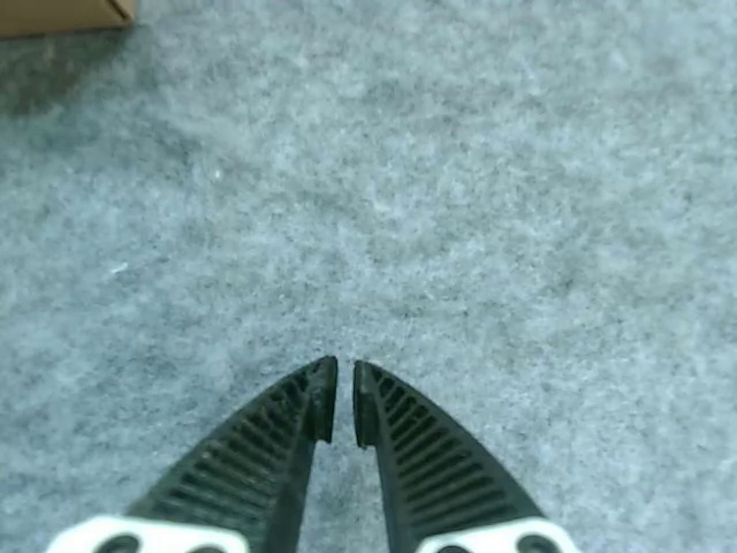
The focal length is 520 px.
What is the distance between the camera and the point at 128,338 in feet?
0.449

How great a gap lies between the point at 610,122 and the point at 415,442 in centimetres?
10.3

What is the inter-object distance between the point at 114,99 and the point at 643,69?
14.7 centimetres

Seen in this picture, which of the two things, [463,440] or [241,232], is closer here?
[463,440]

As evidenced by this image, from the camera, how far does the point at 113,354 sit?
13.6cm

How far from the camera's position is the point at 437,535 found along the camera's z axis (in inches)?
3.04

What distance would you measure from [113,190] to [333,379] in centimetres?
8.2

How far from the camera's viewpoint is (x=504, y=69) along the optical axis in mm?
145

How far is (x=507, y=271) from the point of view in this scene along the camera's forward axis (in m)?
0.138

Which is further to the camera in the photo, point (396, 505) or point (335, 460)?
point (335, 460)

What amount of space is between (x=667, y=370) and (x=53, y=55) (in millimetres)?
189

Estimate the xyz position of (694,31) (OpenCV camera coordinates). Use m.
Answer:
(0.088, -0.069, 0.145)

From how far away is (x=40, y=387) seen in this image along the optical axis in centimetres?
13.5

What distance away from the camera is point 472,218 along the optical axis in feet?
0.458

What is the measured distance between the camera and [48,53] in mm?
148

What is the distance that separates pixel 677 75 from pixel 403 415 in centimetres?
12.0

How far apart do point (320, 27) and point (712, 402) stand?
0.145m

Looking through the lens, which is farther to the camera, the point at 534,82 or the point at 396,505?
the point at 534,82

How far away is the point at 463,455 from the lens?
93mm

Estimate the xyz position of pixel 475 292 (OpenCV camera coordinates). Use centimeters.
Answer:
(2.5, 0.4, 13.7)

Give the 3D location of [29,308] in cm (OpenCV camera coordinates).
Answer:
(-9.4, 0.8, 13.9)
